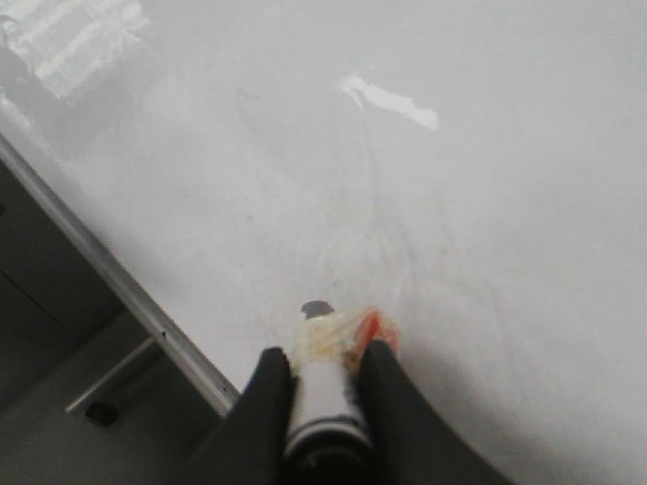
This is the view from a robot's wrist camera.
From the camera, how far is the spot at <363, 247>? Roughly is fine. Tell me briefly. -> The spot at <363, 247> appears at a camera distance of 25 centimetres.
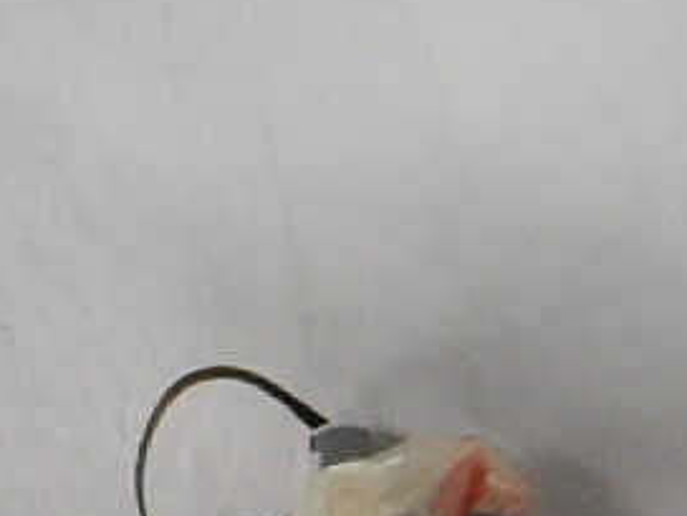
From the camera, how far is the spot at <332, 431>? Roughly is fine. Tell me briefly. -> The spot at <332, 431> appears at a camera distance of 20 centimetres.
